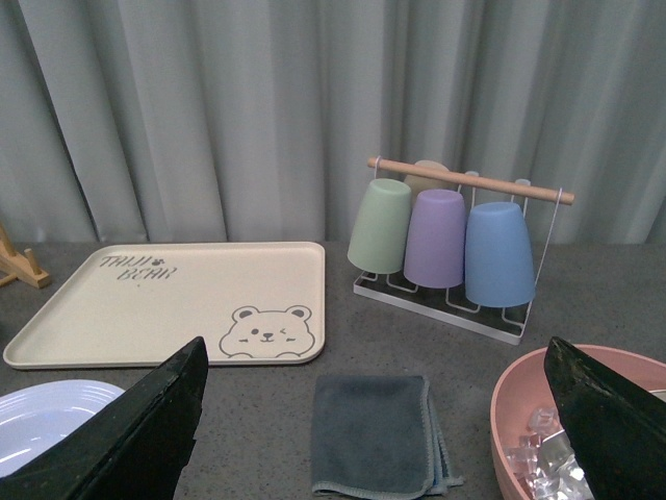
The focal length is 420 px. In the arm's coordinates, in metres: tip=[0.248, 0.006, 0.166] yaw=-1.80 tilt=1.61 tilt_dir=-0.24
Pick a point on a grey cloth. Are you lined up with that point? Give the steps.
Grey cloth: pixel (377, 435)
Going straight down, the gripper lands: below the picture
Error right in the picture ≈ 0.026 m
Error up in the picture ≈ 0.185 m
Picture right, in the arm's axes = (cos(yaw), sin(yaw)) = (cos(-1.80), sin(-1.80)) = (-0.227, -0.974)
Picture up, in the arm's axes = (-sin(yaw), cos(yaw)) = (0.974, -0.227)
Move = error right · picture right + error up · picture up = 0.026 · (-0.227, -0.974) + 0.185 · (0.974, -0.227) = (0.174, -0.067) m
Target = tip + move = (0.248, 0.006) + (0.174, -0.067) = (0.422, -0.061) m
Length of the move = √(0.174² + (-0.067)²) = 0.186 m
Lined up (within 0.02 m)? 0.186 ≥ 0.02, so no
